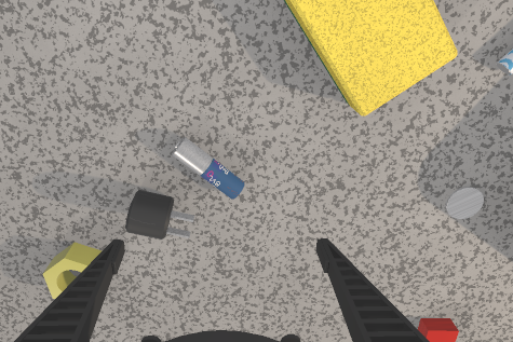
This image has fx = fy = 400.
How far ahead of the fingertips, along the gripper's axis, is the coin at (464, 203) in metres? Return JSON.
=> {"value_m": 0.097}
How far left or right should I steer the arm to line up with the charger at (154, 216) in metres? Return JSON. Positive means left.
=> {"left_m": 0.041}
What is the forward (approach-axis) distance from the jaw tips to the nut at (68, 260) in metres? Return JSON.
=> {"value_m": 0.084}
